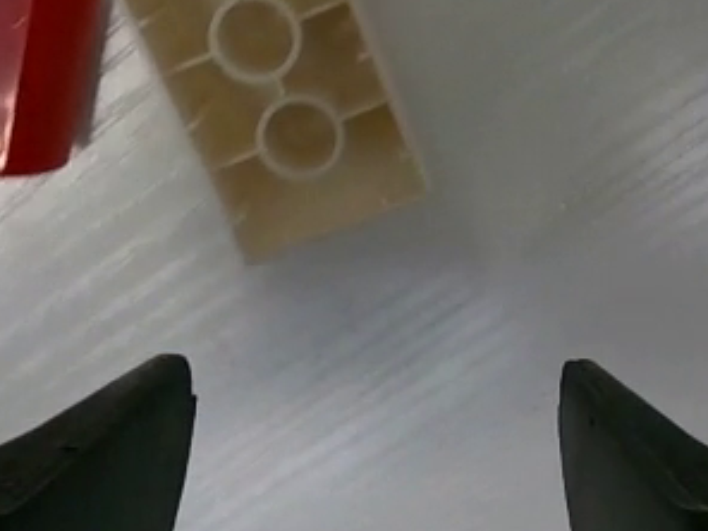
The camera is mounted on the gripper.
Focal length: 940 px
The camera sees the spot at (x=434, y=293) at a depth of 17.3cm.
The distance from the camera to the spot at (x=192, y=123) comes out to 14.5cm.
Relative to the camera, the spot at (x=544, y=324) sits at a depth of 17.6cm.
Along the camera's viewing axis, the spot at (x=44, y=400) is 18.3cm out.
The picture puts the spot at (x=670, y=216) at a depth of 16.7cm.
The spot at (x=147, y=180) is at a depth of 16.5cm.
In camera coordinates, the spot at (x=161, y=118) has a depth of 16.1cm.
